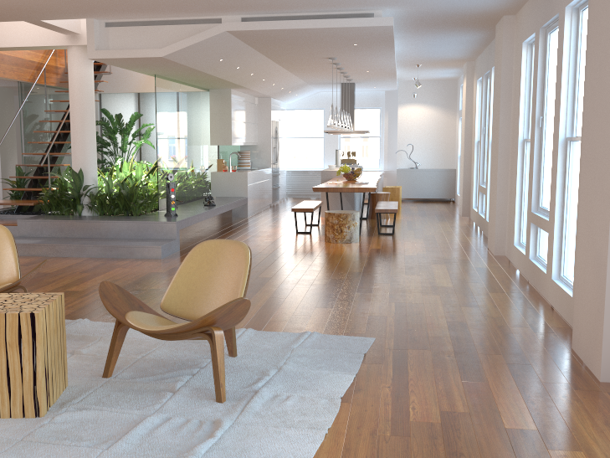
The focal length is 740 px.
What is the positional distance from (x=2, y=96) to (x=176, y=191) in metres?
4.47

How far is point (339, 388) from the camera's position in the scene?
396cm

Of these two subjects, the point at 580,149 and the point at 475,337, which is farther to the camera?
the point at 580,149

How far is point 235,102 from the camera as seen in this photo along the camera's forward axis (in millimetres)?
13414

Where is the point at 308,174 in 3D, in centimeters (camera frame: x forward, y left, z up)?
(1808, -8, 132)

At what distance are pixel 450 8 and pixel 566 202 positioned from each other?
2.97 m

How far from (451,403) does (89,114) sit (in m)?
7.32

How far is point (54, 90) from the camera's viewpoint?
12463mm

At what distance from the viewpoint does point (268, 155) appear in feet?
51.3

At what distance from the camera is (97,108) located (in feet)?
45.9

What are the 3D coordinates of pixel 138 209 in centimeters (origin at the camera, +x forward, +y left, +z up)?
(970, 220, 25)

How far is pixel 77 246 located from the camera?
854cm

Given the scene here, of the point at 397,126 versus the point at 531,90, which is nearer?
the point at 531,90

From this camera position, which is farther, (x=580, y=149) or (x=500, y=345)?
(x=580, y=149)

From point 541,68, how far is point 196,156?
264 inches

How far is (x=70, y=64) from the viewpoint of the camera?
9.58 meters

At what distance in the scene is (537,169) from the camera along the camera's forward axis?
7.08m

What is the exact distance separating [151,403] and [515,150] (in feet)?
18.9

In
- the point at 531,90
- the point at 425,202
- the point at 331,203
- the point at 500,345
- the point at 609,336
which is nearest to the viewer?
the point at 609,336

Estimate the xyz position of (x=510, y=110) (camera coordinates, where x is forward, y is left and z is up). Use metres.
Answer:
(8.58, -2.32, 1.34)

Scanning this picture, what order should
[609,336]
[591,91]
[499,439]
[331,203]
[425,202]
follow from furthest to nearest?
[425,202] > [331,203] > [591,91] > [609,336] > [499,439]

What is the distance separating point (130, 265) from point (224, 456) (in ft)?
17.0

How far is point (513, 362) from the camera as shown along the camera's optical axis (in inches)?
176
